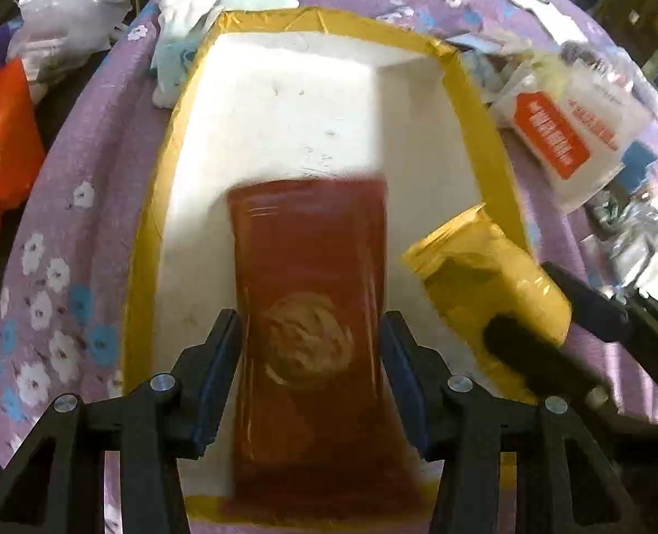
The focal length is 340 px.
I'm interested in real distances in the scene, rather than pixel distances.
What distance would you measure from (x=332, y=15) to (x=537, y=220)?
21.4cm

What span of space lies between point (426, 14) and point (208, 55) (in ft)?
0.876

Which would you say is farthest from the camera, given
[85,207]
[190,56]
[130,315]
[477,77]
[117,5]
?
[117,5]

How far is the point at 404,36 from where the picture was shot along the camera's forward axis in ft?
0.678

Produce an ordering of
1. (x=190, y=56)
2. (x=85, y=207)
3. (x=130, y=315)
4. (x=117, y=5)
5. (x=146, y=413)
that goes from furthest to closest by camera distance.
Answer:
(x=117, y=5)
(x=190, y=56)
(x=85, y=207)
(x=130, y=315)
(x=146, y=413)

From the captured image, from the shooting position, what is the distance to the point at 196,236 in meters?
0.160

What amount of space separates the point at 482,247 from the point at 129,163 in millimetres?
199

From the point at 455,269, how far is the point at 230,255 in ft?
0.344

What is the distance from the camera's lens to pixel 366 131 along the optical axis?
215 mm

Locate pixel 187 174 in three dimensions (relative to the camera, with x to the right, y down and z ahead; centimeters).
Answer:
(-7.5, -4.8, 16.5)

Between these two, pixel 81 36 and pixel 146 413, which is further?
pixel 81 36

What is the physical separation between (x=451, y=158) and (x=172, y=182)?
18.2cm

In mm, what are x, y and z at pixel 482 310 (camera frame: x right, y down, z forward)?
(55, 17, 114)

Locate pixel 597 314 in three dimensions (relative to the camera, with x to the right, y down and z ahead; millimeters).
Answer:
(120, 24, 117)

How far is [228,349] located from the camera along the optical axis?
0.098 metres

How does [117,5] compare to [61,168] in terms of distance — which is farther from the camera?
[117,5]

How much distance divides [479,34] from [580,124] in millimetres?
143

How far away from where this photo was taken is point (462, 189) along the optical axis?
0.213 m

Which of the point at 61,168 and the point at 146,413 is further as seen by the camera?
the point at 61,168

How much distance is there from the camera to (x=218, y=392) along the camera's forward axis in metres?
0.083

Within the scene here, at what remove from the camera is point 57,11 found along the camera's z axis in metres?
0.398

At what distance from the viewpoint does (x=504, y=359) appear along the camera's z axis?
0.107m

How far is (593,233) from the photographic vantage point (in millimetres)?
234
